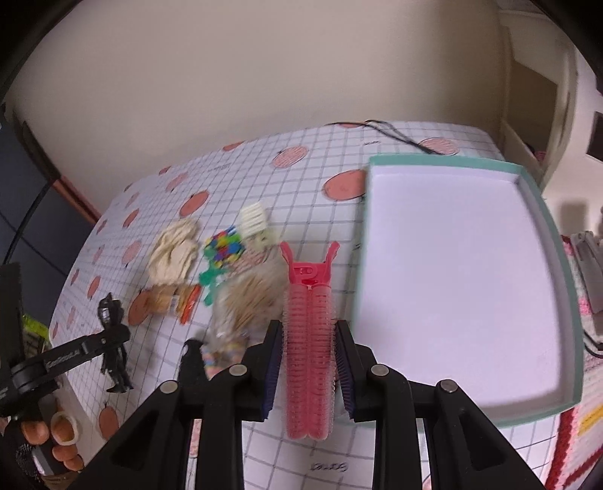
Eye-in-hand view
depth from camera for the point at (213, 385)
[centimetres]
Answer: about 7.0 centimetres
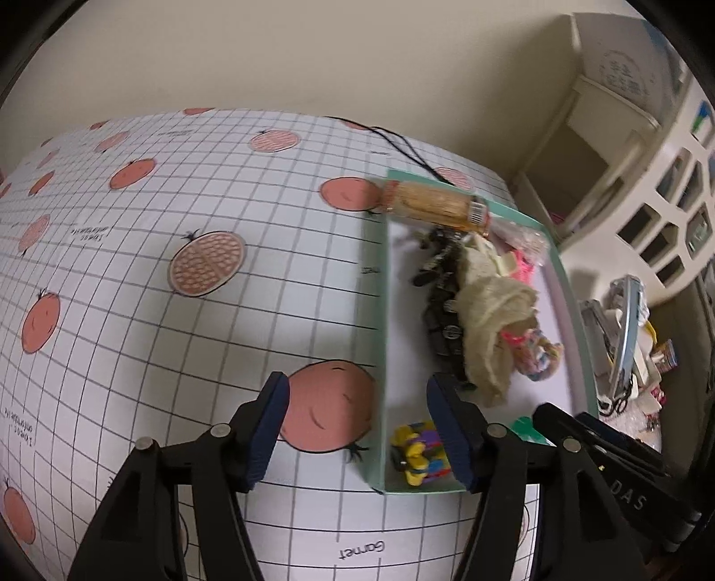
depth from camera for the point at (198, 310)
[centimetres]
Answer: about 18.1 centimetres
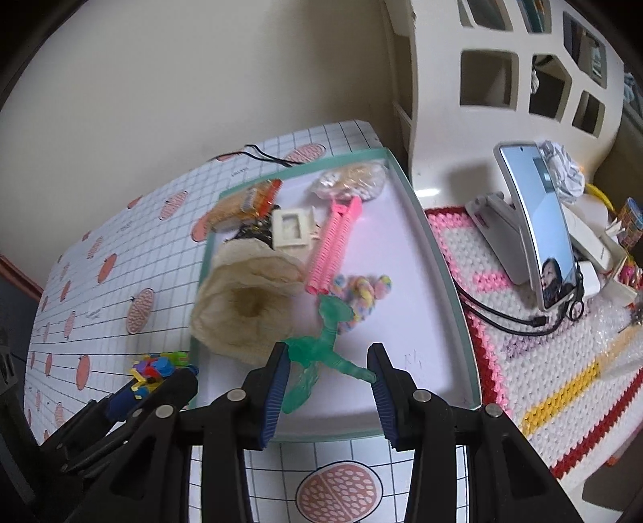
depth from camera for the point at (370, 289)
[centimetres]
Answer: about 18.5 centimetres
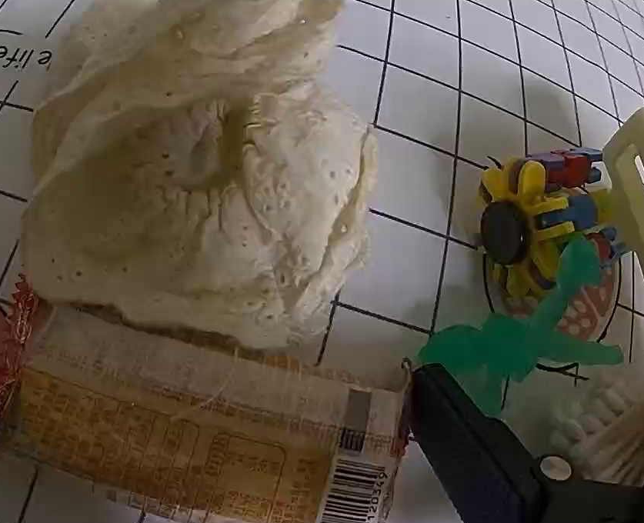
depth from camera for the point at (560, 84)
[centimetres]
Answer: about 17.9 centimetres
